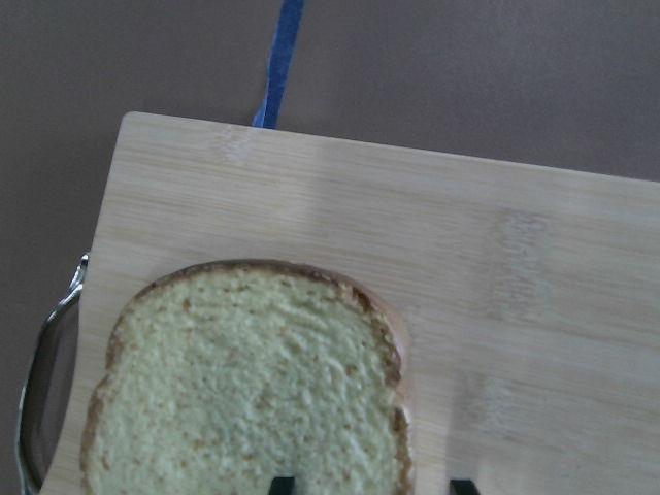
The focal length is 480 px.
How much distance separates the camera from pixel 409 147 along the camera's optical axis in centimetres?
18.9

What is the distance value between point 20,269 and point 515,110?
0.731ft

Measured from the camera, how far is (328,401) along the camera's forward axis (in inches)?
5.92

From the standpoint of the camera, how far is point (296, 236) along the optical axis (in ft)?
0.585

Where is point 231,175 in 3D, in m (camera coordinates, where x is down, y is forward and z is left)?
(-0.027, 0.186, 0.039)

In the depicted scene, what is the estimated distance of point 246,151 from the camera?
18.6cm

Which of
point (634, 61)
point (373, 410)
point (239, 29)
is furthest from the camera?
point (239, 29)

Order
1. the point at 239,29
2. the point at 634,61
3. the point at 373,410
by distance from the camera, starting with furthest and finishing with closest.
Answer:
the point at 239,29 → the point at 634,61 → the point at 373,410

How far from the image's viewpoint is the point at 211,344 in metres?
0.160

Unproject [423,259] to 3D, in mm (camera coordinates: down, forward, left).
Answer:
(5, 169, -33)

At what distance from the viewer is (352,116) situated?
0.640 feet

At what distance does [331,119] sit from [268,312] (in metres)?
0.087

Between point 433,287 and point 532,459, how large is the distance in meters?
0.064

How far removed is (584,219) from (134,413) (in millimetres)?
166

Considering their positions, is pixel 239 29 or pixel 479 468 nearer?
pixel 479 468

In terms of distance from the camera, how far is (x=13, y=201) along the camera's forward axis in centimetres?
22.0

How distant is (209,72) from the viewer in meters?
0.209

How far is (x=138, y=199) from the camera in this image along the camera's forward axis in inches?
7.57

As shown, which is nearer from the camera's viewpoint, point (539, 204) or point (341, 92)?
point (539, 204)

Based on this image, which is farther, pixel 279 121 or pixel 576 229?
pixel 279 121

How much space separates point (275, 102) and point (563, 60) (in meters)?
0.114

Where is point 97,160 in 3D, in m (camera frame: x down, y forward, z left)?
(-0.039, 0.215, 0.105)

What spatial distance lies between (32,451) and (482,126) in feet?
0.750
